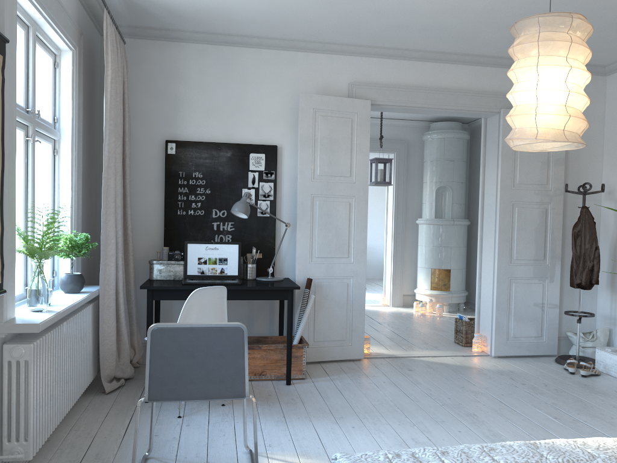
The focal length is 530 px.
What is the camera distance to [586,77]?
7.29 feet

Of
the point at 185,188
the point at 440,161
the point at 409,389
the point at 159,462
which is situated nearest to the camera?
the point at 159,462

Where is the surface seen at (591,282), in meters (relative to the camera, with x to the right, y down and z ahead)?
(2.54, 0.37, 4.79)

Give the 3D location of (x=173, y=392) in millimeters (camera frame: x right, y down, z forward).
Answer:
(-594, 668, 2356)

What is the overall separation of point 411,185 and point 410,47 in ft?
11.7

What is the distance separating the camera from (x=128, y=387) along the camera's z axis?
154 inches

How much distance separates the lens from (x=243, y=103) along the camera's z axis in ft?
15.3

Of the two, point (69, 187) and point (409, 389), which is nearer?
point (69, 187)

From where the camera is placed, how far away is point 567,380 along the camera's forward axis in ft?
14.4

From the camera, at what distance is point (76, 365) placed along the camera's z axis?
3.28 m

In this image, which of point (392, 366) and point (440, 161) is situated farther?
point (440, 161)

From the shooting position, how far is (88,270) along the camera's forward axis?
4.16 meters

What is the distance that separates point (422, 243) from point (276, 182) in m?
3.67

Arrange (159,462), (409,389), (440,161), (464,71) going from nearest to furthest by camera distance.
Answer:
(159,462)
(409,389)
(464,71)
(440,161)

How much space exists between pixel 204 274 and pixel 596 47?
3877mm

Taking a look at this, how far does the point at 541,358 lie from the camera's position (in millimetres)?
5105

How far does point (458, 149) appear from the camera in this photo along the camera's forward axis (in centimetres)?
763

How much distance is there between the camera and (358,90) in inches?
189

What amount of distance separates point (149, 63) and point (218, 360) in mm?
3108

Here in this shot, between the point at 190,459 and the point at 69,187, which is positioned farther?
the point at 69,187

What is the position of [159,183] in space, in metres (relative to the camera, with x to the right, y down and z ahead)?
(-1.27, -0.49, 4.56)

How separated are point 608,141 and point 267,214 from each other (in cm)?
341

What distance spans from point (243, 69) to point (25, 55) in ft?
6.56
